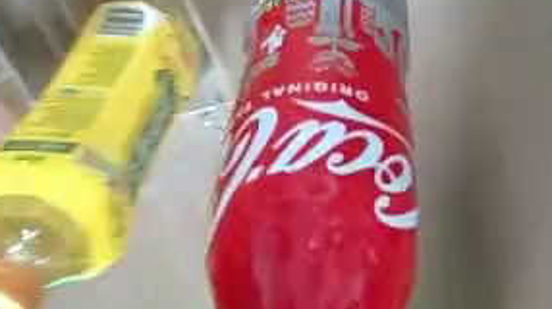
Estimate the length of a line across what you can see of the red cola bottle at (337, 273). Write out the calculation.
Actual size ≈ 4.5 cm
Endpoints: (210, 265), (414, 279)
Size in pixels = √((414 − 210)² + (279 − 265)²) = 204 px
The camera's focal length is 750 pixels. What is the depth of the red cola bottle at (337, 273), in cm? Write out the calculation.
Distance = focal length × actual size ÷ size in pixels = 750 × 4.5 ÷ 204 = 16.5 cm
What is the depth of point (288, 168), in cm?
16.3
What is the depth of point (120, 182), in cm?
32.9
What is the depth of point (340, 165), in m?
0.165
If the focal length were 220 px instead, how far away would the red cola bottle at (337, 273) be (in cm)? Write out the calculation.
Distance = focal length × actual size ÷ size in pixels = 220 × 4.5 ÷ 204 = 4.9 cm
